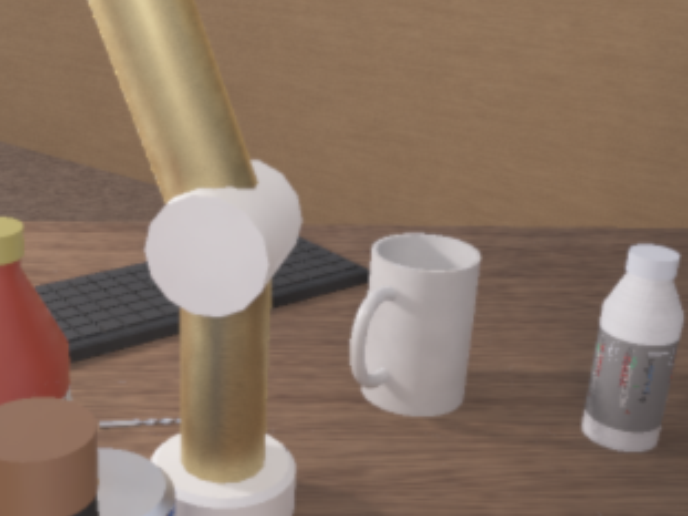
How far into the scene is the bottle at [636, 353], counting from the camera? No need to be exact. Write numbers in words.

sixty-six centimetres

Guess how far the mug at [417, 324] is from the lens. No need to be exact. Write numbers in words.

sixty-nine centimetres

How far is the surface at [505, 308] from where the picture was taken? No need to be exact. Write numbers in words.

ninety centimetres

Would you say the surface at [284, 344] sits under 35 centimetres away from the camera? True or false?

false

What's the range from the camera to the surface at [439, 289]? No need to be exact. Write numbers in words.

sixty-eight centimetres

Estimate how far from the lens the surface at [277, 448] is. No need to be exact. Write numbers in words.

fifty-nine centimetres

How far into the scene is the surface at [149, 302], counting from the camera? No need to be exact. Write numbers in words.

eighty-three centimetres

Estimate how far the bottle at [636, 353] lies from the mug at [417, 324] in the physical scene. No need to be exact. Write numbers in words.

fourteen centimetres

